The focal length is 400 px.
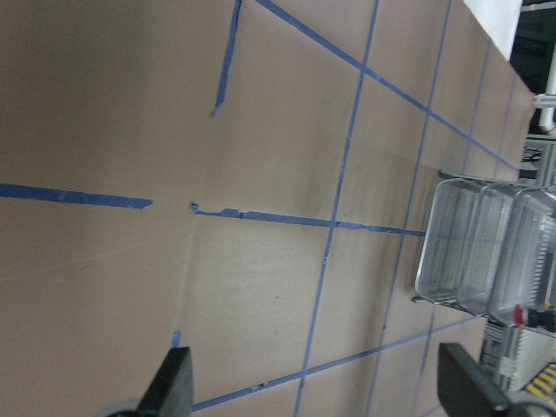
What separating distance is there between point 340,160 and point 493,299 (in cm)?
42.4

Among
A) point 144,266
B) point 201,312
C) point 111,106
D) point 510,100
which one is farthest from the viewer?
point 510,100

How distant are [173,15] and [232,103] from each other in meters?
0.104

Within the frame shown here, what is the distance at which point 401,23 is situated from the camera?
64.3 cm

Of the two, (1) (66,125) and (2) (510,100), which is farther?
(2) (510,100)

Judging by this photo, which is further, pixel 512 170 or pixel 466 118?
pixel 512 170

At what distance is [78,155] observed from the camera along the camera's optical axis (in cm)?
33.7

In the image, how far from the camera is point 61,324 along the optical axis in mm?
354

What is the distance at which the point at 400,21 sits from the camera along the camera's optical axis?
638 millimetres

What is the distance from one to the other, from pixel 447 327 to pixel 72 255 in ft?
3.224

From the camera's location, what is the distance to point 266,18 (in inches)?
17.66

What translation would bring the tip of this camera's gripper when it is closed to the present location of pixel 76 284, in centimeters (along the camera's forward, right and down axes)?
(19.6, -19.3, 0.8)

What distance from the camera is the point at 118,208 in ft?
1.214

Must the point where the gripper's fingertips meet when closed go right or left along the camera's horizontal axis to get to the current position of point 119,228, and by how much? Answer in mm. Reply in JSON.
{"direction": "left", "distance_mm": 162}

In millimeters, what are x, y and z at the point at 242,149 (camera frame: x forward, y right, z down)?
(462, -43, -69)

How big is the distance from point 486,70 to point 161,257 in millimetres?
871

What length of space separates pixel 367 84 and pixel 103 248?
1.445 ft

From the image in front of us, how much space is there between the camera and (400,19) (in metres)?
0.637

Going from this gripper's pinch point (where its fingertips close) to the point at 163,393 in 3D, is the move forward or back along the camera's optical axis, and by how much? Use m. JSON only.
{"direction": "back", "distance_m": 0.045}

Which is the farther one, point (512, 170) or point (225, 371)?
point (512, 170)

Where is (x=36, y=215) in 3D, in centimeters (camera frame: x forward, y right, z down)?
(32.2, -19.6, 0.4)

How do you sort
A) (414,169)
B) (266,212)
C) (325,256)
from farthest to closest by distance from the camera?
(414,169), (325,256), (266,212)

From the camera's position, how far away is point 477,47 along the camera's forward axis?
868 millimetres

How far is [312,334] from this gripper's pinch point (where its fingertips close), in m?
0.494

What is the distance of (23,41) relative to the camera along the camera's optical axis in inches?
11.56

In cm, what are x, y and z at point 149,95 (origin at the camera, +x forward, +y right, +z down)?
(37.0, -12.0, -10.5)

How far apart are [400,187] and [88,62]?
1.866 feet
